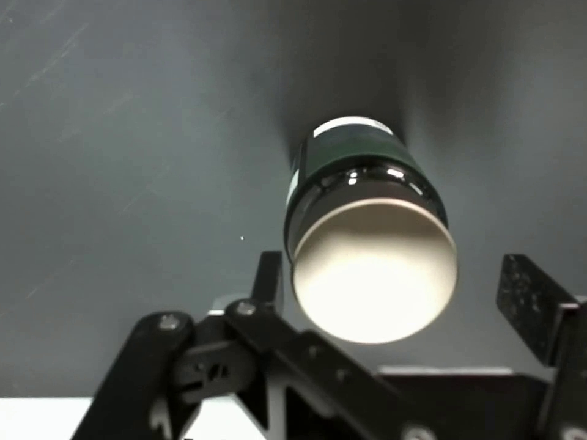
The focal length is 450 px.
| estimated depth of pixel (356, 399) (cm) | 8 |
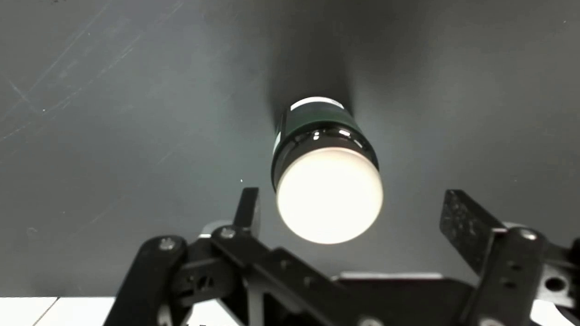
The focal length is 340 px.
| estimated depth of pixel (305, 304) (cm) | 8 |
